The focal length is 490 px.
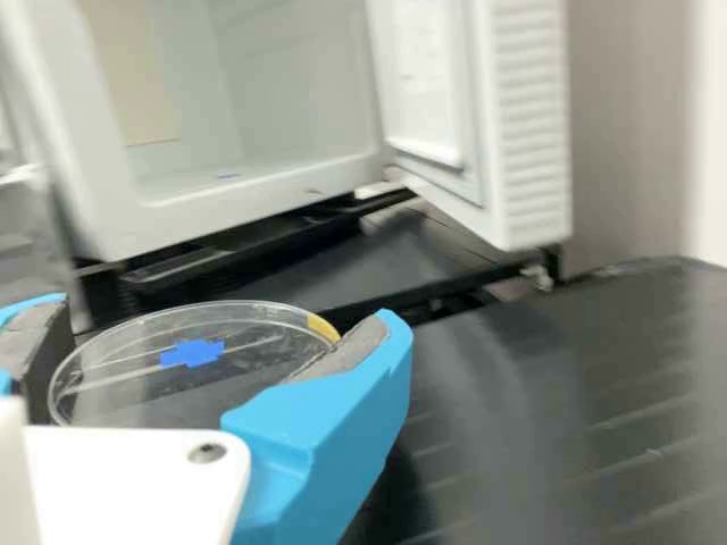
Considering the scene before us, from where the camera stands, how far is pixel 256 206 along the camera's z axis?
44.5 cm

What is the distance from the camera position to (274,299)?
1.169 ft

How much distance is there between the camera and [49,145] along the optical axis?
35.6 cm

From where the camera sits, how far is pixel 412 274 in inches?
14.22

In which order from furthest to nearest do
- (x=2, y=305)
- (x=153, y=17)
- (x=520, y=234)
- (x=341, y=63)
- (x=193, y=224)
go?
(x=153, y=17) > (x=341, y=63) > (x=193, y=224) > (x=2, y=305) > (x=520, y=234)

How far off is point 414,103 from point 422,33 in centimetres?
6.9

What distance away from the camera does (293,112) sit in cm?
61.3

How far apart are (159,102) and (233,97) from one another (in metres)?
0.095

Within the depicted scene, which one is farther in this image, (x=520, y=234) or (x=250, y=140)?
(x=250, y=140)

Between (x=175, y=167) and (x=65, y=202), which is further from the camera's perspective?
(x=175, y=167)

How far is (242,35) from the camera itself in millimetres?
628

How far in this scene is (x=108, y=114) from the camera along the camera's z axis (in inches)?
13.94

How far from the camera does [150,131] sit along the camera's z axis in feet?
2.094

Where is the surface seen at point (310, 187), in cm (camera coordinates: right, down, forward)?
(-5.7, -8.4, 48.9)

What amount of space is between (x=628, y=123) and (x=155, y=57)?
54.8cm

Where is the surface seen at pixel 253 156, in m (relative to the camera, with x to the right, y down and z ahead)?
(-0.159, -0.162, 0.690)

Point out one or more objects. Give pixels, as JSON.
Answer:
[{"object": "lid", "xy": [148, 392]}]

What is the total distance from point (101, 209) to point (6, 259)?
0.066 m
